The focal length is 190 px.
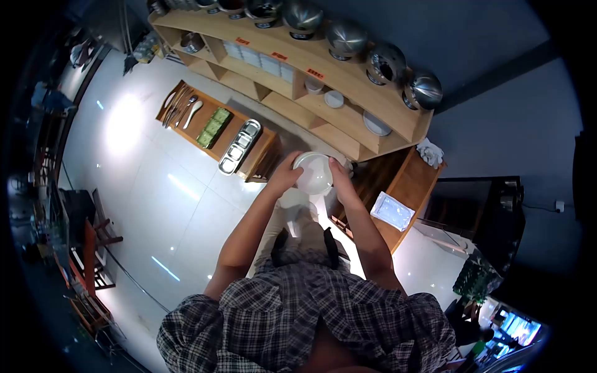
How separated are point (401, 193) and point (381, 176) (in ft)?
0.749

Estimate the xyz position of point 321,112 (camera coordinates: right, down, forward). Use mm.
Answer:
(139, -399, 1076)

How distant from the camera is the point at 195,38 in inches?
37.12

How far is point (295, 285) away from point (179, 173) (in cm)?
186.7

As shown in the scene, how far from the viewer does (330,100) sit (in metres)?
1.026

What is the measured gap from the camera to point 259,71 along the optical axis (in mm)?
1046

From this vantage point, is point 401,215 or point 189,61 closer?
point 401,215

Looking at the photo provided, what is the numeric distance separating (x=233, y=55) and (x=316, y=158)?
1017mm

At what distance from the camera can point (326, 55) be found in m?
0.693

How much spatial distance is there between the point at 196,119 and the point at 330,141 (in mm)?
994

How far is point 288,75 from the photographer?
38.34 inches

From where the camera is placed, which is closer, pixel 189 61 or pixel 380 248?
pixel 380 248

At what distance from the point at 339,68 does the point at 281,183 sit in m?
0.586

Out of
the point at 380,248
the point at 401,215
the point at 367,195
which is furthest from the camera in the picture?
the point at 367,195

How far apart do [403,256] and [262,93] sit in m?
2.259

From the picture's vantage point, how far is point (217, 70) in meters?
1.318

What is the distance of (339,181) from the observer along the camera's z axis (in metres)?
0.448

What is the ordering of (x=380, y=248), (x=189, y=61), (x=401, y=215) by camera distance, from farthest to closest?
(x=189, y=61)
(x=401, y=215)
(x=380, y=248)

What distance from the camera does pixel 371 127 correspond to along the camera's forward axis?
40.88 inches

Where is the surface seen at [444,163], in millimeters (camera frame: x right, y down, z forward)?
(852, -97, 861)

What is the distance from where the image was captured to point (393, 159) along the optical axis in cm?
100.4

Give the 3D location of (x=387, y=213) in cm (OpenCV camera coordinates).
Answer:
(42.9, 16.0, 83.6)
